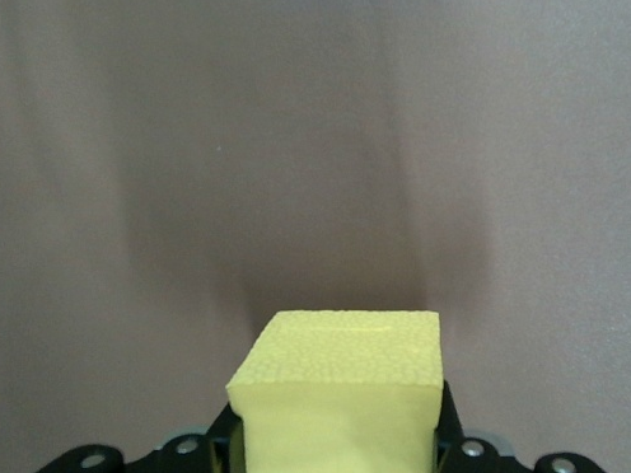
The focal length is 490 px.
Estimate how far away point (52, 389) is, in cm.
23.2
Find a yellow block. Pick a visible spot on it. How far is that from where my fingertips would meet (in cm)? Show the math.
Where the fingertips would meet: at (345, 420), depth ≈ 16.4 cm
Yellow block: at (335, 390), depth ≈ 12.2 cm
Ahead = object depth - fingertip depth = 12.2 - 16.4 = -4.2 cm
Right of the fingertips ≈ 0.0 cm
Down from the fingertips ≈ -2.3 cm
Distance = √(ahead² + right² + down²) = √((-4.2)² + 0.0² + (-2.3)²) = 4.8 cm
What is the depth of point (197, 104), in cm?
20.0
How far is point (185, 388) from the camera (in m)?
0.218
